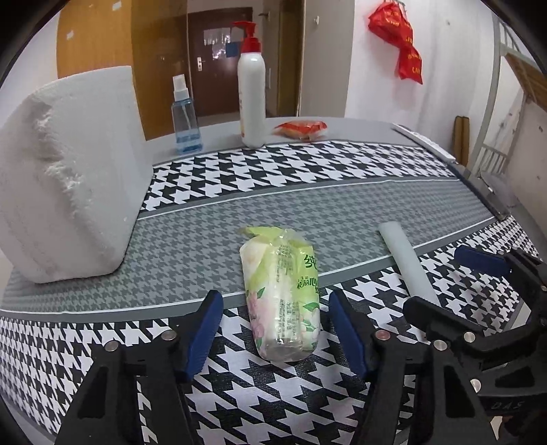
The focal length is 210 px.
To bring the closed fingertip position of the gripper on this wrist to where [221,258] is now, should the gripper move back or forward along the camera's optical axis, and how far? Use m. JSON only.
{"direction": "forward", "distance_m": 0.027}

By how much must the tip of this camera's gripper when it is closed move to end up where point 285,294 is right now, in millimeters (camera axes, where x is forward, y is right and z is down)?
(-26, 6, -6)

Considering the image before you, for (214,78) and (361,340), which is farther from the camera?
(214,78)

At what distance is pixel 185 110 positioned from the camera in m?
0.25

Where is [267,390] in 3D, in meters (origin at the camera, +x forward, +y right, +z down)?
(0.095, -0.004, 0.084)

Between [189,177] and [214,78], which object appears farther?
[214,78]

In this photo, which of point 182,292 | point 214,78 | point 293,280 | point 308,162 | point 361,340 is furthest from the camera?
point 214,78

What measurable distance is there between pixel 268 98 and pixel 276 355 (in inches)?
134.12

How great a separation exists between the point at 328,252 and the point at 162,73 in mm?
2034

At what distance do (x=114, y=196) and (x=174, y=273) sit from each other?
0.09 meters

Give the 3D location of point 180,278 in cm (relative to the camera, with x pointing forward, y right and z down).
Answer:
(14.4, -7.0, 3.0)

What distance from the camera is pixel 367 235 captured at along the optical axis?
0.17 metres

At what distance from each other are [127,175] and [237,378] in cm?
20.3

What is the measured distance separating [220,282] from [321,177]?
0.17m

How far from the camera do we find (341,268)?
152 mm

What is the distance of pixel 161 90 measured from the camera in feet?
4.15

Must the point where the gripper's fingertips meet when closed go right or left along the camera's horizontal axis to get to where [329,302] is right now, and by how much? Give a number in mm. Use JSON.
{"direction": "right", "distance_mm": 33}

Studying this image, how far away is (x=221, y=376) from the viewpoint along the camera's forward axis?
0.10 m

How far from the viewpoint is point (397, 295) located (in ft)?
0.44

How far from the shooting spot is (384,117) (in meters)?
1.19

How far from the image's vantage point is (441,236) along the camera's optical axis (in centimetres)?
17.5

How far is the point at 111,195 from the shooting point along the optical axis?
5.41 inches

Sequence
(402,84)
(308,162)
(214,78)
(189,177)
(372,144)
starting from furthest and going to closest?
(214,78)
(402,84)
(372,144)
(308,162)
(189,177)

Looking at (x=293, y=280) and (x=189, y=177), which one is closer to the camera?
(x=293, y=280)

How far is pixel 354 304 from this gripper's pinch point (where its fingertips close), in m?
0.06

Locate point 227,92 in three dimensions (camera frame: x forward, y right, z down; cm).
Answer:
(288.4, -80.7, -246.4)

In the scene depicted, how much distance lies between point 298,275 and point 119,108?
22.5cm
